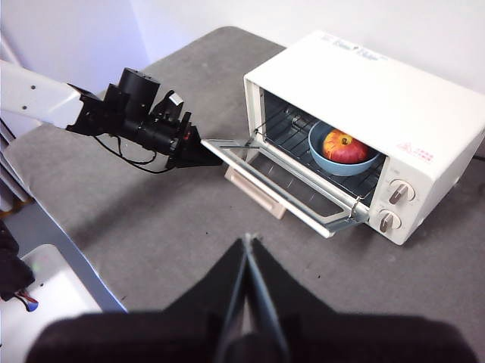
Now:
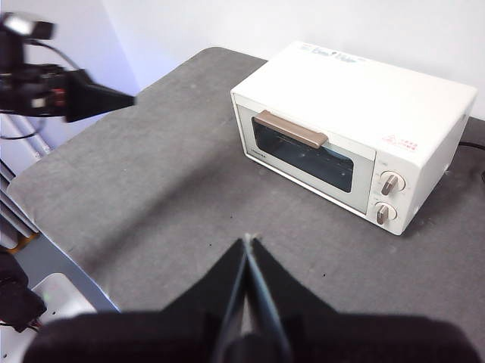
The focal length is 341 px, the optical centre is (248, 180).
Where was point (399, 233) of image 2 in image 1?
[401, 243]
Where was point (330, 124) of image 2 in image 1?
[344, 124]
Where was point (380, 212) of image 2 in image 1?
[384, 220]
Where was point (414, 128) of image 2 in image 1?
[431, 138]
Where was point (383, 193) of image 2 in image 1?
[391, 201]
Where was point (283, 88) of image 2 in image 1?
[299, 80]
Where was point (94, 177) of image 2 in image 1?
[94, 149]
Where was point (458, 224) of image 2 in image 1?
[460, 239]
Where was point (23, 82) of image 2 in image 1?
moved
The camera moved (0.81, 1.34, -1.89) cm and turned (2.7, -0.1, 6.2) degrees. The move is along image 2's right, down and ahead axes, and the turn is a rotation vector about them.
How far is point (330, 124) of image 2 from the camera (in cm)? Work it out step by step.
Same point in image 1: (344, 124)
Lens distortion: small
With the camera's turn undone = (344, 124) rotated by (-2.7, 0.1, -6.2) degrees = (338, 130)
Shift in x = 338 - 330 = 8 px, too small to triangulate
Estimated depth ~ 53.2 cm
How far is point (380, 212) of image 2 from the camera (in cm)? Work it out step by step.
Same point in image 1: (384, 220)
Lens distortion: small
With the camera's turn undone = (384, 220) rotated by (-2.7, 0.1, -6.2) degrees = (390, 221)
Shift in x = 390 - 380 = 10 px
Pixels from centre = 390 - 248 = 142 px
Depth = (focal length * move right - pixels from centre * move ahead) / shift = (341 * 0.81 - 142 * (-1.89)) / 10 = (276.21 - (-268.38)) / 10 = 544.59 / 10 = 54.5 cm
